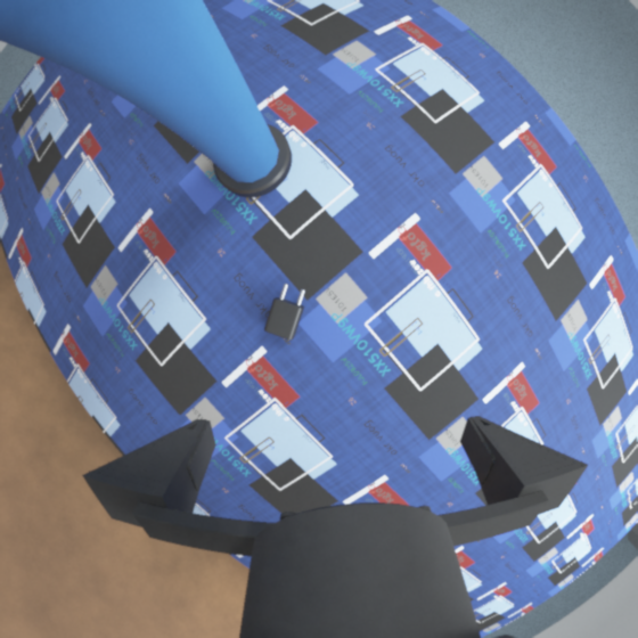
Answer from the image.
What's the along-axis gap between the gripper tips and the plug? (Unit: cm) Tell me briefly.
Close to 20 cm.
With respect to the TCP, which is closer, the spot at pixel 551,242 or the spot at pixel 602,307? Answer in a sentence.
The spot at pixel 551,242 is the closer one.
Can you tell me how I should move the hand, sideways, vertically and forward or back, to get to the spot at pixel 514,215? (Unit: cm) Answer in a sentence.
Go 23 cm to the right, 10 cm up and 24 cm forward.
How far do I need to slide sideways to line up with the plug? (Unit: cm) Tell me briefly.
Around 4 cm to the left.
